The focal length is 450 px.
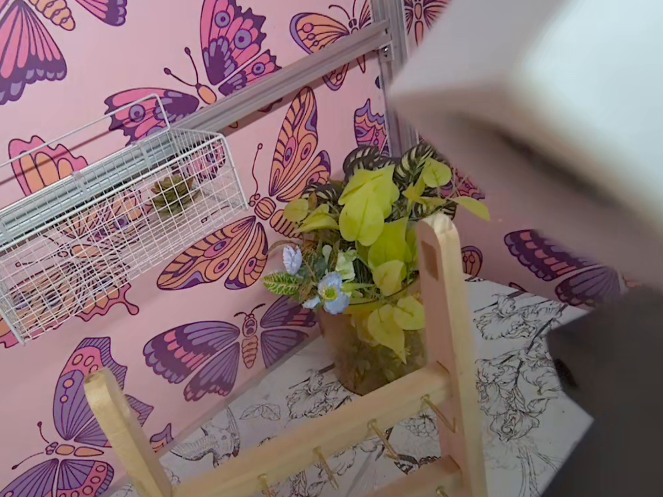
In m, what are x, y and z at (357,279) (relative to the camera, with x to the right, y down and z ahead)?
(0.029, 0.042, 0.649)

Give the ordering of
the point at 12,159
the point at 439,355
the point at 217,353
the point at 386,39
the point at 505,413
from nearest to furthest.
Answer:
1. the point at 439,355
2. the point at 12,159
3. the point at 505,413
4. the point at 217,353
5. the point at 386,39

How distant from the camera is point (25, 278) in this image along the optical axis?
0.492 m

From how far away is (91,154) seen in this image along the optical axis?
531 millimetres

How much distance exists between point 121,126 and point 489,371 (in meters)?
0.588

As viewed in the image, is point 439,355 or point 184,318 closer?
point 439,355

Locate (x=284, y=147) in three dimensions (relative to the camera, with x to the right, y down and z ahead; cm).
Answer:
(-8.2, -15.0, 73.4)

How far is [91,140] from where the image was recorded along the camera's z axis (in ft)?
1.738

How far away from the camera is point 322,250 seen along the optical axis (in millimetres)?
600

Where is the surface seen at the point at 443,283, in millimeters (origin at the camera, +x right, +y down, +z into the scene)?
(62, 21, 284)

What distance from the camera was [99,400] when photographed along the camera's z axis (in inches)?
8.33

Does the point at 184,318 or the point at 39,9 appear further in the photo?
the point at 184,318

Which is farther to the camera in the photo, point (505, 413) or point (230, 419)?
point (230, 419)

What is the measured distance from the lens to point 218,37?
24.64 inches

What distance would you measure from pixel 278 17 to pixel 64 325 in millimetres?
515

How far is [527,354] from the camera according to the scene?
2.272 ft

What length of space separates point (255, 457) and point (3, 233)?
0.381 m

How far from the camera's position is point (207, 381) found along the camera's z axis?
0.708 meters

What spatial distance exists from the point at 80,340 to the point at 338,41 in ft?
1.880

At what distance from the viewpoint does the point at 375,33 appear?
77.4 cm

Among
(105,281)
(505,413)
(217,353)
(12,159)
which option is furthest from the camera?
(217,353)

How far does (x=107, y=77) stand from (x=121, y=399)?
444mm

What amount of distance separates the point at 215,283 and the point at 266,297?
10.5 centimetres
